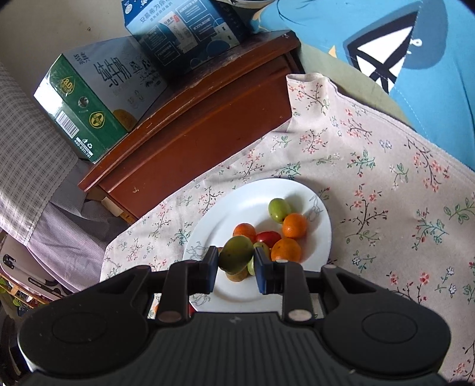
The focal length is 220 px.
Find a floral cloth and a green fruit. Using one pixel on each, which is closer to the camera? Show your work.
Floral cloth: pixel (400, 201), depth ≈ 19.8 cm
Green fruit: pixel (279, 209), depth ≈ 25.9 cm
Depths: 19.8 < 25.9
Closer: floral cloth
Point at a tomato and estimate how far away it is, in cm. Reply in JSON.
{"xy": [269, 237], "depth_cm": 24.6}
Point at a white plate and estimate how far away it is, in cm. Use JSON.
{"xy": [246, 204], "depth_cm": 32.5}
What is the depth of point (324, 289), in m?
0.079
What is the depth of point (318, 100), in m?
0.298
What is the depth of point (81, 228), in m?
0.544
